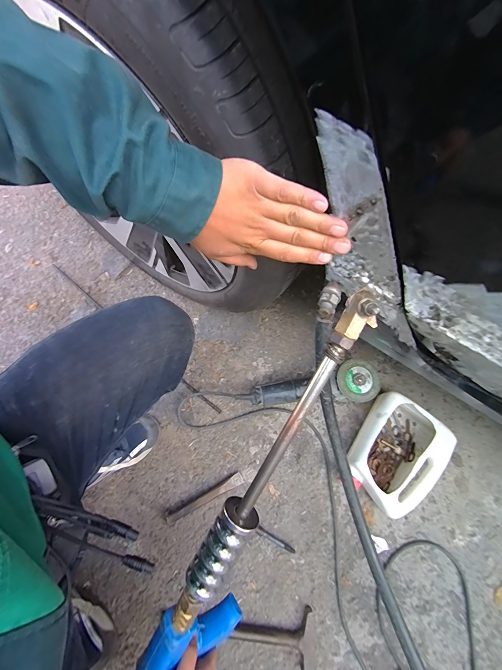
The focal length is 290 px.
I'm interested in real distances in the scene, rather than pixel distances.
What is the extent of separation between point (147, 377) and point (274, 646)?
585 millimetres

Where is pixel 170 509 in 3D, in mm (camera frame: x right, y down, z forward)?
(-178, 382, 639)

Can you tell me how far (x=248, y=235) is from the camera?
296 mm

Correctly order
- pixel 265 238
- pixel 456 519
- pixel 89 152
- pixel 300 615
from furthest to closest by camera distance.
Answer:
pixel 456 519 → pixel 300 615 → pixel 265 238 → pixel 89 152

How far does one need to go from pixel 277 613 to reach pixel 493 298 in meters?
0.686

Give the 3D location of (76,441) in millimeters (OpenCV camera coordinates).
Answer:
(-246, 149, 408)

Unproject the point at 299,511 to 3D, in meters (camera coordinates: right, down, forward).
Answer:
(0.107, 0.389, 0.643)

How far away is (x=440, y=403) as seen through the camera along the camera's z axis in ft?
2.408

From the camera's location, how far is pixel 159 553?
2.010 ft

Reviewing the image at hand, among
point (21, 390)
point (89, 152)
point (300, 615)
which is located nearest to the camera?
point (89, 152)

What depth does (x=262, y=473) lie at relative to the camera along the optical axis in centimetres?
30.0

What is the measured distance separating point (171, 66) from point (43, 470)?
0.462 metres

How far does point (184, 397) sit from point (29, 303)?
1.715 ft

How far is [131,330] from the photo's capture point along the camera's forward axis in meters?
0.428

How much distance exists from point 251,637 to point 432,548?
1.354 ft

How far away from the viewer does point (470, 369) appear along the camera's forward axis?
1.170ft

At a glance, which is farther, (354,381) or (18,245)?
(18,245)

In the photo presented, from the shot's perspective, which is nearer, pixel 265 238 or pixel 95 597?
pixel 265 238

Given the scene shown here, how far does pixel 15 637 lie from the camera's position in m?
0.195

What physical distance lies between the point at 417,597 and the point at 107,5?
1002 millimetres

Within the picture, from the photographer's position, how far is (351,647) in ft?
1.849

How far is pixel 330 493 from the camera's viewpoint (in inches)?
25.63

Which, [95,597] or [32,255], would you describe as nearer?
[95,597]
